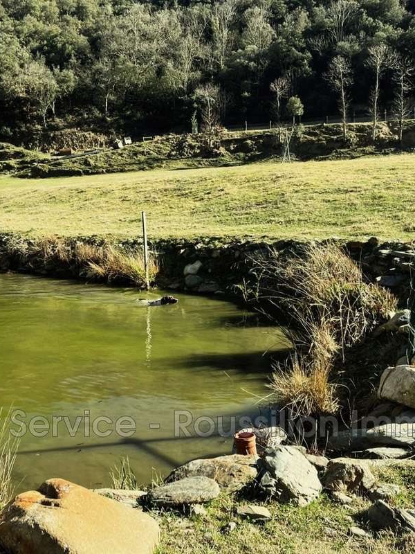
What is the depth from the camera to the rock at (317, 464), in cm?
514.5
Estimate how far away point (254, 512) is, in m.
4.211
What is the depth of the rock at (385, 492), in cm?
443.0
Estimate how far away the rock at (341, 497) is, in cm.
439.8
